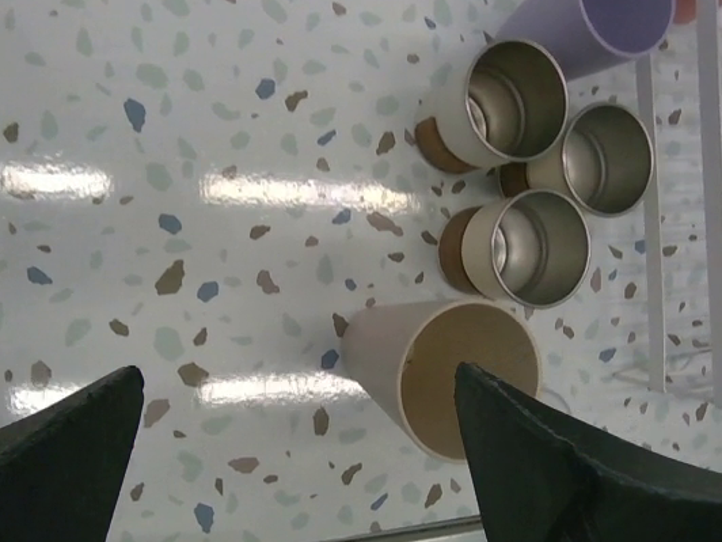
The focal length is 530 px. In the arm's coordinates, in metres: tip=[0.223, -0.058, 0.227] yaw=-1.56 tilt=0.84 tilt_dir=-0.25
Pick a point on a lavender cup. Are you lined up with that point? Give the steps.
Lavender cup: at (605, 7)
Where the gripper would land if lowered vertically: (222, 306)
Offset right in the image ≈ 0.259 m
Offset up in the image ≈ 0.210 m
Image right, in the arm's axes = (cos(yaw), sin(yaw)) = (cos(-1.56), sin(-1.56)) = (0.011, -1.000)
Image up, in the arm's axes = (-sin(yaw), cos(yaw)) = (1.000, 0.011)
Move = offset right * image right + offset up * image up = 0.259 * (0.011, -1.000) + 0.210 * (1.000, 0.011) = (0.213, -0.257) m
Goal = tip + move = (0.223, -0.058) + (0.213, -0.257) = (0.436, -0.315) m
Distance to move = sqrt(0.213^2 + (-0.257)^2) = 0.334 m
Lined up (within 0.02 m)? 0.334 >= 0.02, so no
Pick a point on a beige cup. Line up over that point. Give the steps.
Beige cup: at (403, 352)
Where the gripper would land if lowered vertically: (222, 306)
Offset right in the image ≈ 0.076 m
Offset up in the image ≈ -0.014 m
Image right, in the arm's axes = (cos(yaw), sin(yaw)) = (cos(-1.56), sin(-1.56)) = (0.011, -1.000)
Image up, in the arm's axes = (-sin(yaw), cos(yaw)) = (1.000, 0.011)
Move = offset right * image right + offset up * image up = 0.076 * (0.011, -1.000) + (-0.014) * (1.000, 0.011) = (-0.013, -0.076) m
Goal = tip + move = (0.223, -0.058) + (-0.013, -0.076) = (0.210, -0.134) m
Distance to move = sqrt((-0.013)^2 + (-0.076)^2) = 0.077 m
Lined up before the move (within 0.02 m)? 0.077 >= 0.02, so no
